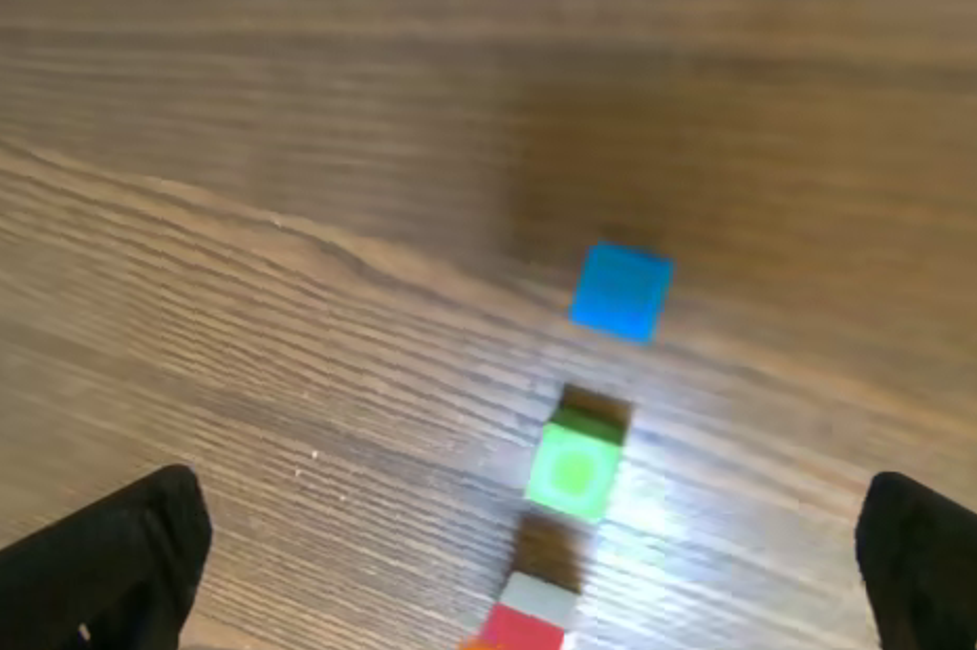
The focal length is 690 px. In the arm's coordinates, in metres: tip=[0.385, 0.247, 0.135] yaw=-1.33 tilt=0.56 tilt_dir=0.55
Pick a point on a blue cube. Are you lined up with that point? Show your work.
Blue cube: pixel (625, 275)
Going straight down, the gripper lands at: (608, 396)
Offset right in the picture ≈ 0.007 m
Offset up in the picture ≈ 0.042 m
Picture right, in the arm's axes = (cos(yaw), sin(yaw)) = (cos(-1.33), sin(-1.33)) = (0.238, -0.971)
Picture up, in the arm's axes = (-sin(yaw), cos(yaw)) = (0.971, 0.238)
Move = offset right × picture right + offset up × picture up = 0.007 × (0.238, -0.971) + 0.042 × (0.971, 0.238) = (0.042, 0.003) m
Target = tip + move = (0.385, 0.247) + (0.042, 0.003) = (0.427, 0.250) m
Length of the move = √(0.042² + 0.003²) = 0.042 m
Lined up (within 0.02 m)? 0.042 ≥ 0.02, so no
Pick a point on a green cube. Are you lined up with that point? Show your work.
Green cube: pixel (579, 453)
Going straight down, the gripper lands at: (608, 396)
Offset right in the picture ≈ -0.007 m
Offset up in the picture ≈ -0.017 m
Picture right, in the arm's axes = (cos(yaw), sin(yaw)) = (cos(-1.33), sin(-1.33)) = (0.238, -0.971)
Picture up, in the arm's axes = (-sin(yaw), cos(yaw)) = (0.971, 0.238)
Move = offset right × picture right + offset up × picture up = -0.007 × (0.238, -0.971) + (-0.017) × (0.971, 0.238) = (-0.018, 0.003) m
Target = tip + move = (0.385, 0.247) + (-0.018, 0.003) = (0.367, 0.250) m
Length of the move = √((-0.018)² + 0.003²) = 0.018 m
Lined up (within 0.02 m)? 0.018 < 0.02, so yes
